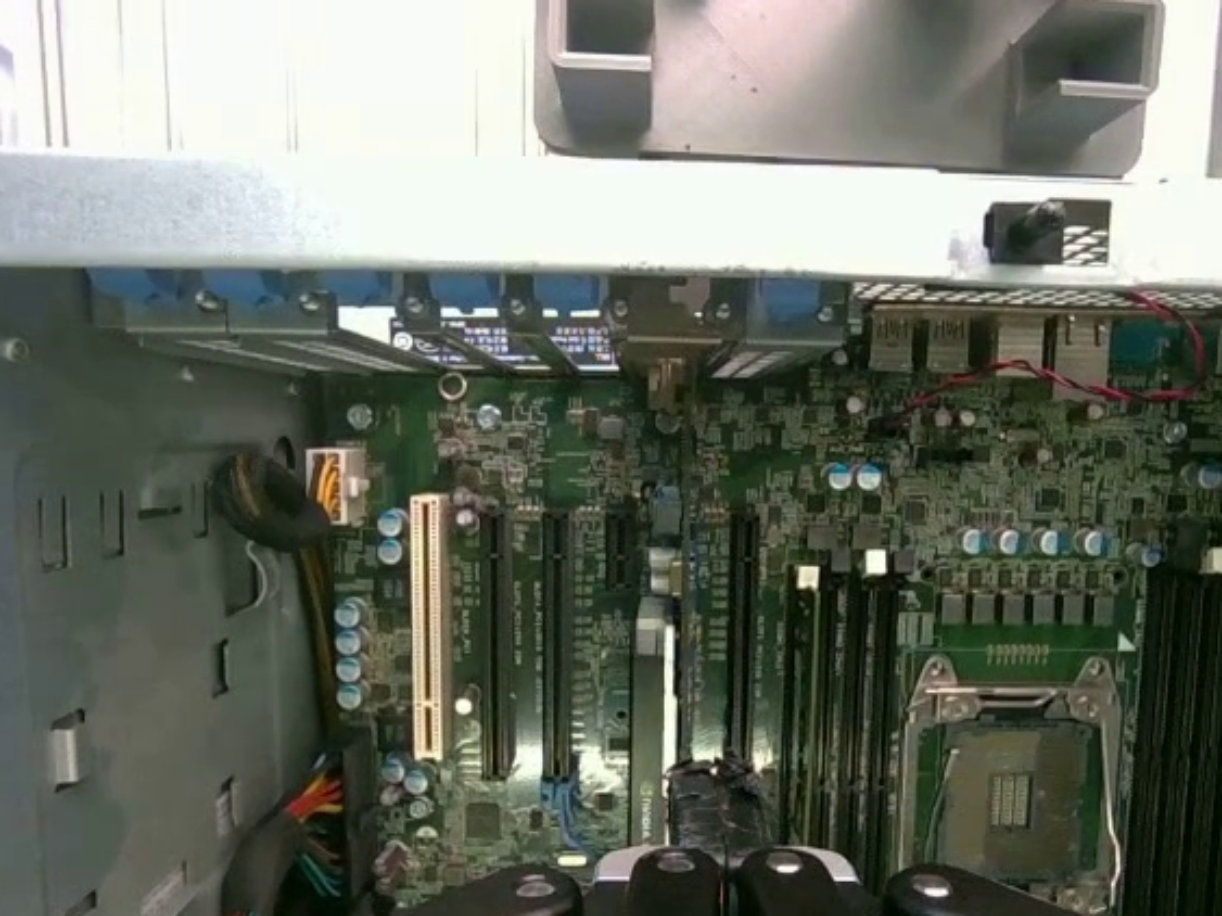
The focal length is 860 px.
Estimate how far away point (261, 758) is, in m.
0.247
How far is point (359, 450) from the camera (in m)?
0.270
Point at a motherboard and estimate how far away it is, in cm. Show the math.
Pixel: (843, 584)
Edge pixels: (338, 601), (1147, 617)
Span in pixels = √((1147 - 338)² + (617 - 601)²) = 809 px
Actual span ≈ 27.2 cm
Distance from the camera = focal length · actual span / span in pixels = 860 · 27.2 / 809 = 28.9 cm
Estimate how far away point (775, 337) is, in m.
0.171
